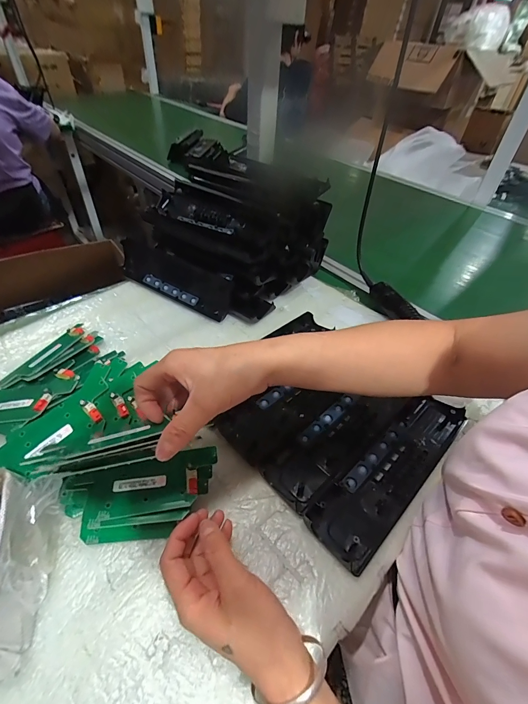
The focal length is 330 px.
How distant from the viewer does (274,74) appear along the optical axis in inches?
20.76

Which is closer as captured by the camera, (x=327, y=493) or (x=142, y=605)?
(x=142, y=605)

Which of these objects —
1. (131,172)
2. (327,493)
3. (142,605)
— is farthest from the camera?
(131,172)

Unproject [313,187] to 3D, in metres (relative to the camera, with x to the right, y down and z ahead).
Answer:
(0.081, -0.271, 0.540)

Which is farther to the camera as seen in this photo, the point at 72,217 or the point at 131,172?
the point at 72,217

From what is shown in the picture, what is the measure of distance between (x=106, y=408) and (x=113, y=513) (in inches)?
4.12

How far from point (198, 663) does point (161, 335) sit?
0.390 meters

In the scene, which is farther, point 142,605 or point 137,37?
point 137,37

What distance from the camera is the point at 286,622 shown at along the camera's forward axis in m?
0.230

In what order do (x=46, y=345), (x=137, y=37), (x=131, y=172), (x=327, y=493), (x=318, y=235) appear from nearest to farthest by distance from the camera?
(x=327, y=493) → (x=46, y=345) → (x=318, y=235) → (x=131, y=172) → (x=137, y=37)

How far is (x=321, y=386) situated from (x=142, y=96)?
8.382 feet

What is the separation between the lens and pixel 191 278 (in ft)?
1.852

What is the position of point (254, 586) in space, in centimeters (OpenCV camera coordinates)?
(-0.7, 16.9, 23.5)

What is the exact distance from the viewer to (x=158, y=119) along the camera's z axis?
2090 millimetres

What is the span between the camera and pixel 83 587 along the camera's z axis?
283 mm

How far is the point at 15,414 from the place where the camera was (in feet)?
1.210

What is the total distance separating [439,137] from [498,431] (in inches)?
68.05

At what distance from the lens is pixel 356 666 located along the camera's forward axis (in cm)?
34.3

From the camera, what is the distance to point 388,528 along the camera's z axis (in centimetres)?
32.9

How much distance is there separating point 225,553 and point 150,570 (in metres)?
0.096

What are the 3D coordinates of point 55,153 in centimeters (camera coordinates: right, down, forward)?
(-115.3, -110.0, 181.0)

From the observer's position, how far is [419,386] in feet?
1.082

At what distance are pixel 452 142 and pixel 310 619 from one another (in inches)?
70.63
